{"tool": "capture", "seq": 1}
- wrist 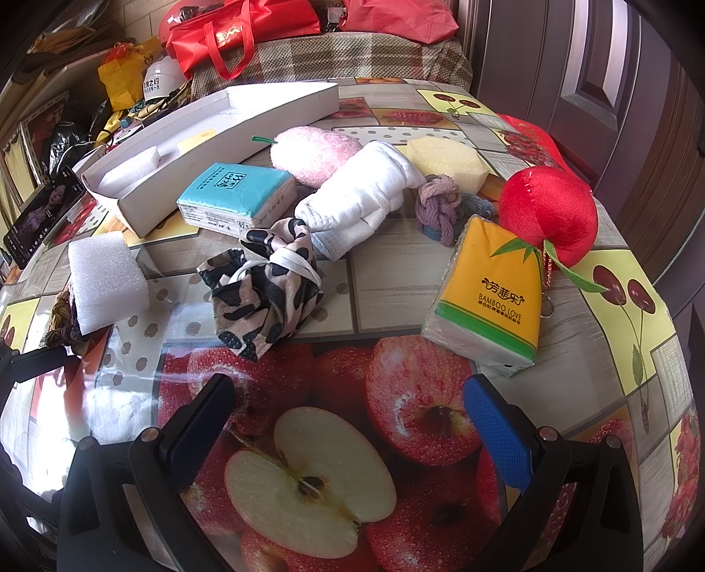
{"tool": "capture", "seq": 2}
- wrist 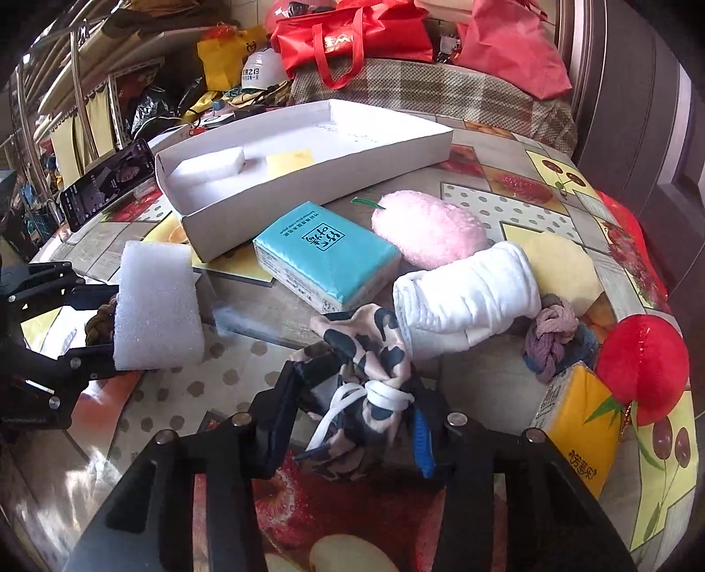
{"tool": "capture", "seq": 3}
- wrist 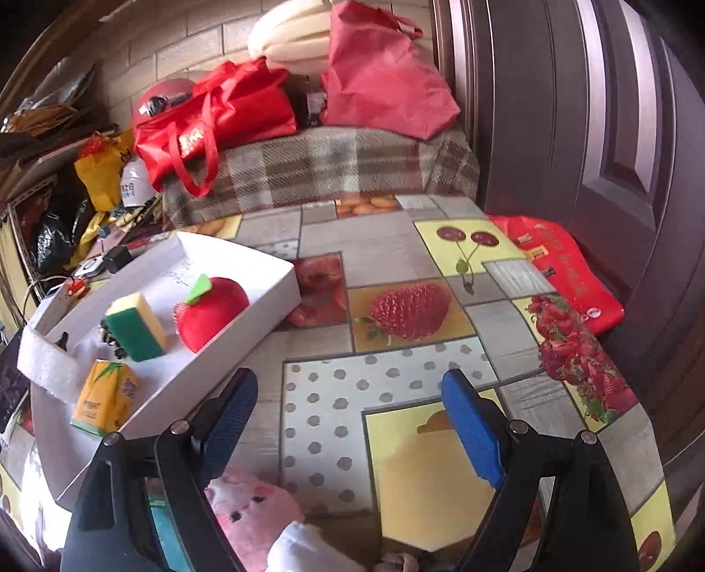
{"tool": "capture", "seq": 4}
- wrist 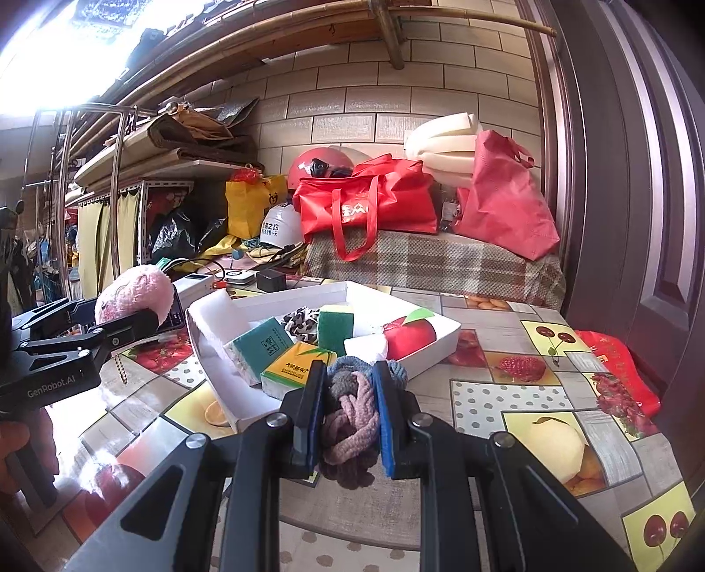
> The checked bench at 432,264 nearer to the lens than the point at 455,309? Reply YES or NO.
NO
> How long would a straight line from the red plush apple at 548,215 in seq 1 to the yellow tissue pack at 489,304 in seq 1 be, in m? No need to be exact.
0.07 m
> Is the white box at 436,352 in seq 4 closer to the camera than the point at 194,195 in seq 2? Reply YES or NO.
NO
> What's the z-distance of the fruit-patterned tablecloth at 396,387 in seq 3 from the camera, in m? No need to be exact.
0.18 m
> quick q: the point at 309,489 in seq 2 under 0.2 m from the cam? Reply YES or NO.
YES
